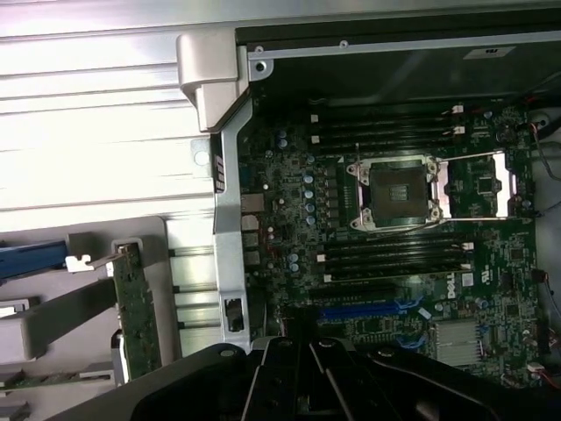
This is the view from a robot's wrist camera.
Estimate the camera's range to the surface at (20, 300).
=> The camera is separated from the surface at (20, 300) by 35.0 cm.
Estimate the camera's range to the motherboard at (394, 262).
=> The camera is separated from the motherboard at (394, 262) by 35.1 cm.
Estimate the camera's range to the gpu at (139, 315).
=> The camera is separated from the gpu at (139, 315) by 31.7 cm.
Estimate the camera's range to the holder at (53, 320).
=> The camera is separated from the holder at (53, 320) by 25.7 cm.
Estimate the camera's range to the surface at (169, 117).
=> The camera is separated from the surface at (169, 117) by 36.5 cm.
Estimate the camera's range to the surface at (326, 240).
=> The camera is separated from the surface at (326, 240) by 35.1 cm.
